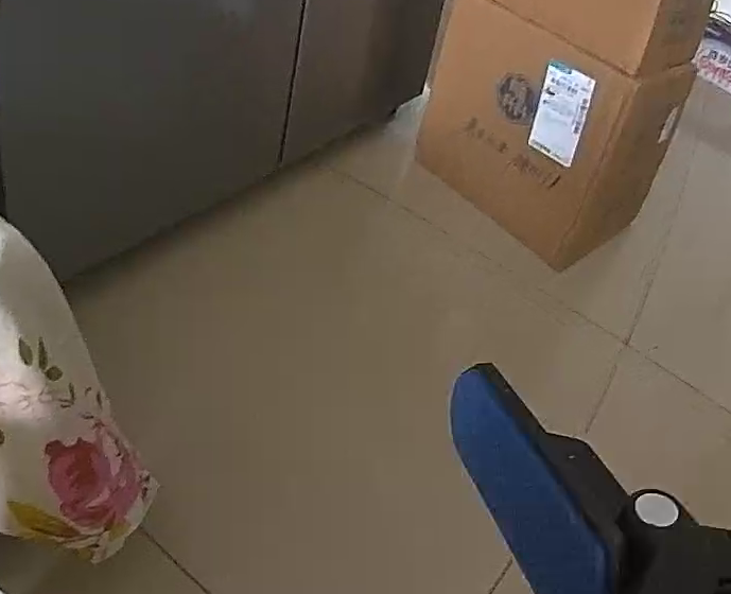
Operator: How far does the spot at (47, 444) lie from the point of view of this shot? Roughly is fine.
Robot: Approximately 0.33 m
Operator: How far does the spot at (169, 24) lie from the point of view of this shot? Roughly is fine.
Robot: Approximately 0.55 m
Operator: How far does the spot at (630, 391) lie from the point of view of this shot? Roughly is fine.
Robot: Approximately 0.79 m
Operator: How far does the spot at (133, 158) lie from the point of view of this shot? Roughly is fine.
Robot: Approximately 0.61 m
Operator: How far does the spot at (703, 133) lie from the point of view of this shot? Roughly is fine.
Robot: Approximately 1.55 m
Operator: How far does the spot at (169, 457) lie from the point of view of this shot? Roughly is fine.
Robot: Approximately 0.57 m
